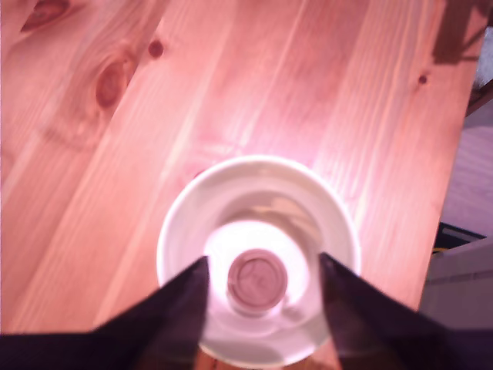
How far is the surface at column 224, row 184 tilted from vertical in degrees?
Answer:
8
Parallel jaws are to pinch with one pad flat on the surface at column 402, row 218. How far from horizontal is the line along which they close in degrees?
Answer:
90
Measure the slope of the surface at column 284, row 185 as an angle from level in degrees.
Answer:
80
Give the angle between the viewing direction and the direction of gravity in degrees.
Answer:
13
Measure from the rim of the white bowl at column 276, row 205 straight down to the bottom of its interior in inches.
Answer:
3.1
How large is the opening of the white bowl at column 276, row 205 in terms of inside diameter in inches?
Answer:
3.0
